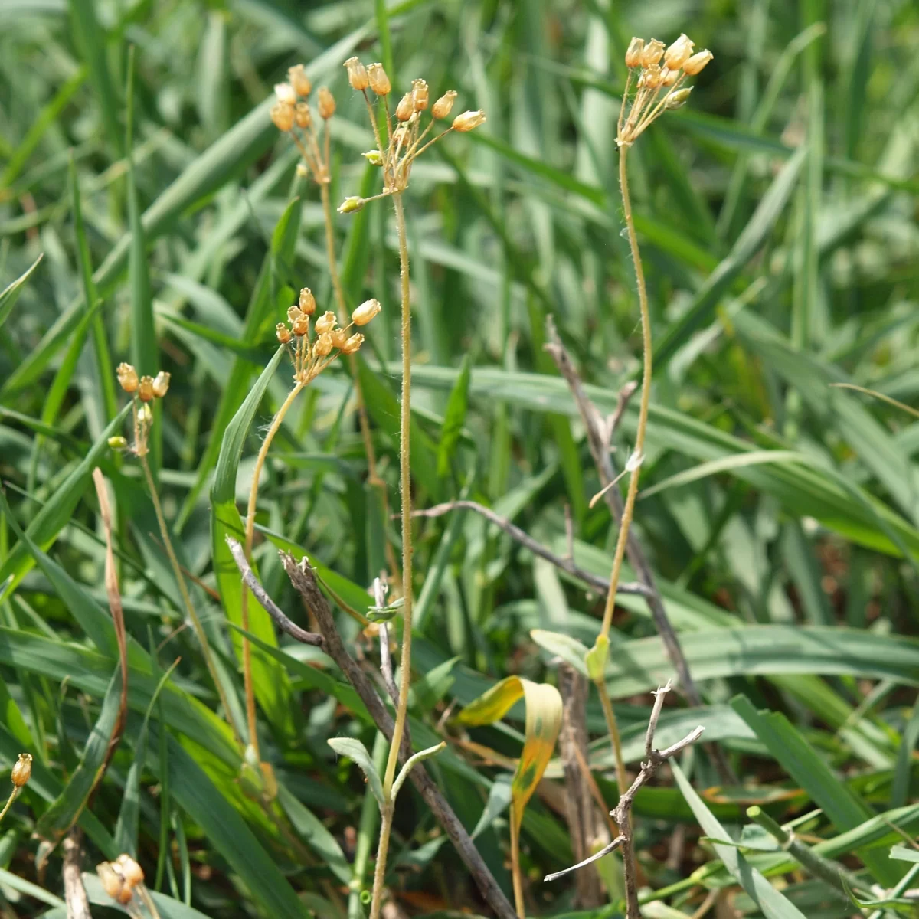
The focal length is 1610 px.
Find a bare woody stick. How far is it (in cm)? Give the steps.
Pixel: (615, 504)
Endpoints: (548, 316), (725, 780)
Size in the image = √((725 - 548)² + (780 - 316)²) = 497 px
Physical size ≈ 11.8 cm
Distance = focal length × physical size / size in the image = 1610 × 11.8 / 497 = 38.2 cm
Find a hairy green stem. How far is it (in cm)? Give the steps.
Pixel: (406, 496)
Endpoints: (387, 795), (397, 193)
Size in the image = √((397 - 387)² + (795 - 193)²) = 602 px
Physical size ≈ 11.1 cm
Distance = focal length × physical size / size in the image = 1610 × 11.1 / 602 = 29.7 cm
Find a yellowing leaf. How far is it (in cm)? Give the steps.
Pixel: (534, 730)
Endpoints: (513, 676), (518, 827)
Size in the image = √((518 - 513)² + (827 - 676)²) = 151 px
Physical size ≈ 3.2 cm
Distance = focal length × physical size / size in the image = 1610 × 3.2 / 151 = 34.1 cm
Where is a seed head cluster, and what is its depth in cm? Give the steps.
Pixel: (400, 125)
Endpoints: (358, 210), (412, 81)
Size in the image = √((412 - 358)² + (210 - 81)²) = 140 px
Physical size ≈ 2.5 cm
Distance = focal length × physical size / size in the image = 1610 × 2.5 / 140 = 28.8 cm
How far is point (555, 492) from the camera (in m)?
0.473
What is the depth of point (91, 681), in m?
0.352
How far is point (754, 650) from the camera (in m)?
0.402
